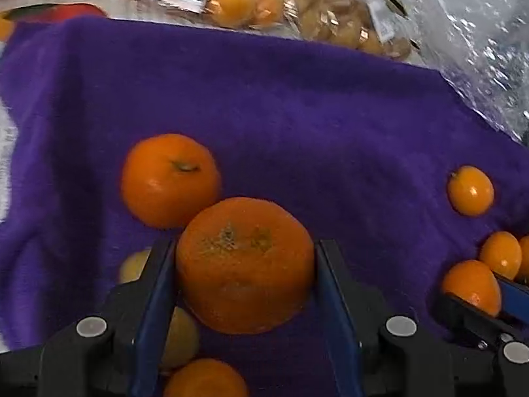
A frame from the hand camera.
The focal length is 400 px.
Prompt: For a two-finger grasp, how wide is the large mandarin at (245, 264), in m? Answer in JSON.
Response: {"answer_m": 0.038}

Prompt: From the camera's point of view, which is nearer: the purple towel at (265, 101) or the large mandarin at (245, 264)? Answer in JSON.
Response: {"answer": "large mandarin"}

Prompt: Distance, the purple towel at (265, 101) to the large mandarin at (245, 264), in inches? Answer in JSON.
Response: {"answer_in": 6.3}

